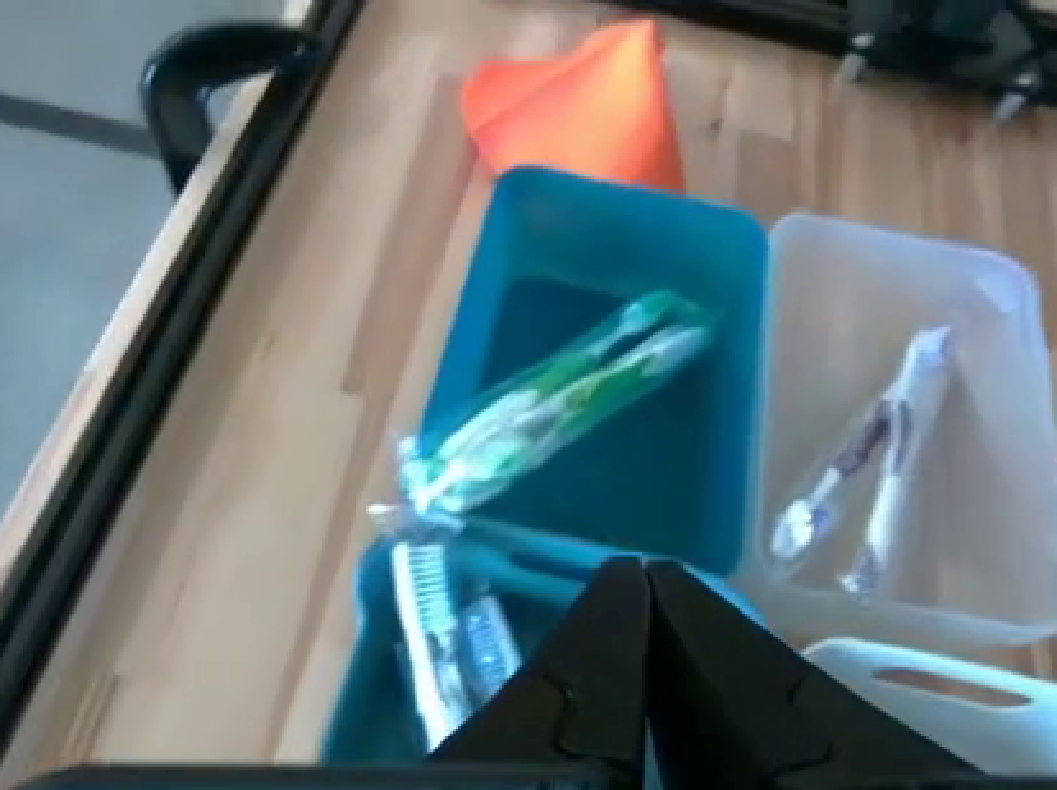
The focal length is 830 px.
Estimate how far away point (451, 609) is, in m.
0.28
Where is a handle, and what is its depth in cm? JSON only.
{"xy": [221, 52], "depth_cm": 42.7}
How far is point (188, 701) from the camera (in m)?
0.32
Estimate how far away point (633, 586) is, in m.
0.10
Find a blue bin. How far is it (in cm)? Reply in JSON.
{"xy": [592, 244], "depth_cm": 40.9}
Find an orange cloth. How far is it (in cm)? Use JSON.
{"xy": [569, 113], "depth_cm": 41.7}
